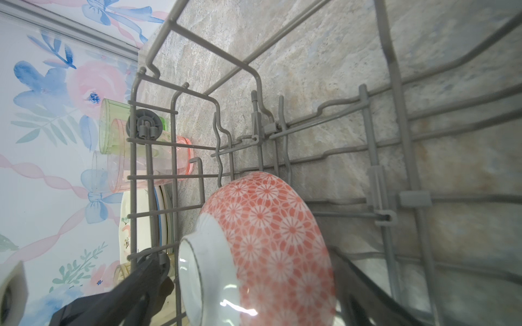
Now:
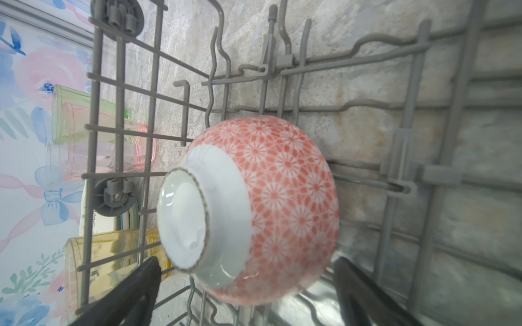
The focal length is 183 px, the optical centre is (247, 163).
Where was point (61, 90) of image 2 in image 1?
[109, 104]
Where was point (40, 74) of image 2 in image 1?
[87, 85]
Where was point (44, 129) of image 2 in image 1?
[89, 135]
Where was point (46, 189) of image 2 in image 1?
[90, 190]
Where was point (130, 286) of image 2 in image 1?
on the gripper
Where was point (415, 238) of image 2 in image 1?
moved
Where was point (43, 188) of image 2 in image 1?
[87, 189]
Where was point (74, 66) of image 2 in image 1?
[115, 77]
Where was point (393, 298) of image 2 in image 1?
on the gripper
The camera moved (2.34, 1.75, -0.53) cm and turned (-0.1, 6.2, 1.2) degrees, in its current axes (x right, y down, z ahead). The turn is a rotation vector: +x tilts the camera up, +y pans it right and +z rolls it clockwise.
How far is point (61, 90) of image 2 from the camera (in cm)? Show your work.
In image 1: (109, 104)
Lens distortion: small
Without the rotation = (109, 104) rotated by (0.1, -6.2, -1.2) degrees = (74, 101)
Parallax in x = 74 - 61 = 13 px
Pixels from centre = 74 - 247 = -173 px
Depth = (focal length × move right - pixels from centre × move ahead) / parallax = (183 × 2.34 - (-173) × (-0.53)) / 13 = (428.22 - 91.69) / 13 = 336.53 / 13 = 25.9 cm
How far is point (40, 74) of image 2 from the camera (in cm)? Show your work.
In image 1: (87, 85)
Lens distortion: small
Without the rotation = (87, 85) rotated by (0.1, -6.2, -1.2) degrees = (46, 80)
Parallax in x = 46 - 40 = 6 px, too small to triangulate
Depth by eye ≈ 44.3 cm
